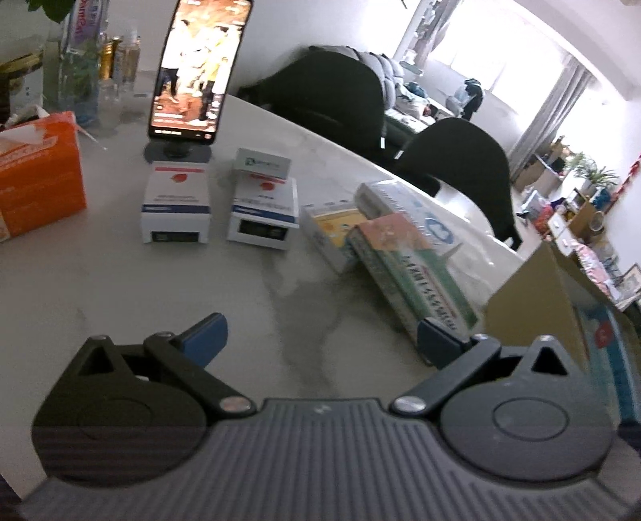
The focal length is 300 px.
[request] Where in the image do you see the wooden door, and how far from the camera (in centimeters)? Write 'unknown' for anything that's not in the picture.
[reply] unknown
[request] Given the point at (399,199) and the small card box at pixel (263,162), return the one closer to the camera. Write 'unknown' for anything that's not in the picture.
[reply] The small card box at pixel (263,162)
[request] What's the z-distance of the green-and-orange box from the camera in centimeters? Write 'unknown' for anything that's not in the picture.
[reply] Approx. 24.4 cm
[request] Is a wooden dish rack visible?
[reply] Nope
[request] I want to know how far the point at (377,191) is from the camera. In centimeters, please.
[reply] Approx. 33.1 cm
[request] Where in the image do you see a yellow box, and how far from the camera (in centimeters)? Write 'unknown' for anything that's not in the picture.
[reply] (329,229), 26.9 cm
